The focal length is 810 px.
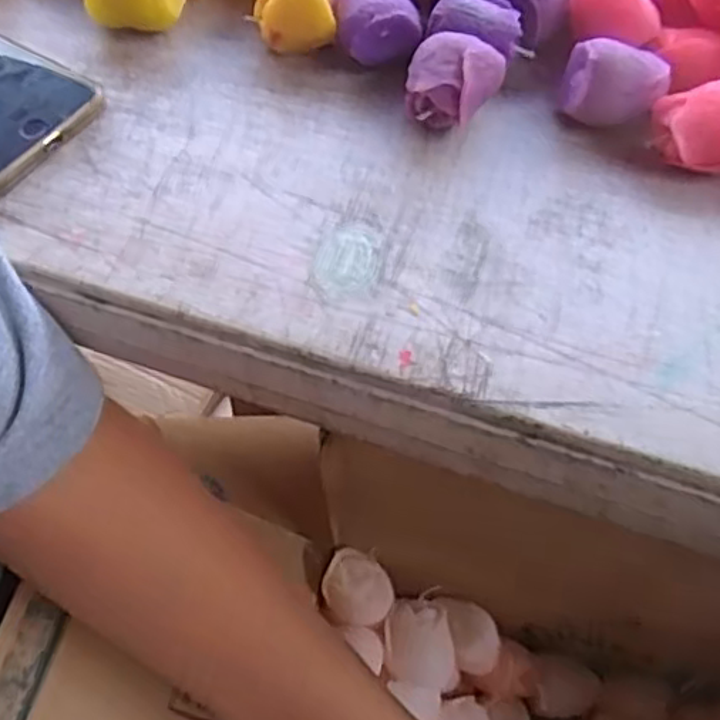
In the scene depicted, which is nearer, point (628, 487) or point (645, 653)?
point (628, 487)

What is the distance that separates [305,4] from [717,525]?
275 millimetres

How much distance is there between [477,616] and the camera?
1.599 feet

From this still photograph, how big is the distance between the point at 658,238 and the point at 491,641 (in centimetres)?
25.4

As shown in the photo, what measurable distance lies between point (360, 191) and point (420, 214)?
28mm

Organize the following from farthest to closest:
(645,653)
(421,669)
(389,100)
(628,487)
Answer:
1. (645,653)
2. (421,669)
3. (389,100)
4. (628,487)

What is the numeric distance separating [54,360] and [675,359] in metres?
0.239

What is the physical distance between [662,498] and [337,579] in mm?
213

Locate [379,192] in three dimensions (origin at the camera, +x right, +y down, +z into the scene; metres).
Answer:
(0.008, -0.072, 0.344)

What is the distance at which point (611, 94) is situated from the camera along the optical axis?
35.3cm

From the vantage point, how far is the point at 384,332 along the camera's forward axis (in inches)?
12.11

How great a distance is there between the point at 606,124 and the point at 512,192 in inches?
2.30

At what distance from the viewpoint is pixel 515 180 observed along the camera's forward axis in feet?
1.149

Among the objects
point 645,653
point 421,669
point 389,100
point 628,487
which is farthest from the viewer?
point 645,653

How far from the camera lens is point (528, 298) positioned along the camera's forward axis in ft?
1.046

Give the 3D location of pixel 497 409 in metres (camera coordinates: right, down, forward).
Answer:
(0.048, 0.016, 0.295)

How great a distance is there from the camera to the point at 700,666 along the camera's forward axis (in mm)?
494

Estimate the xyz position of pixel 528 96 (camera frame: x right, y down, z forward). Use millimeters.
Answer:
(81, -128, 387)

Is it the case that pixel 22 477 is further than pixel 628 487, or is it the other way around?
pixel 22 477

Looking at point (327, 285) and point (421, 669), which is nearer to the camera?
point (327, 285)

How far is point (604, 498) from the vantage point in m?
0.306

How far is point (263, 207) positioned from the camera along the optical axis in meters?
0.338

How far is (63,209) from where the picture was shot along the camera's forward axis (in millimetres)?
330
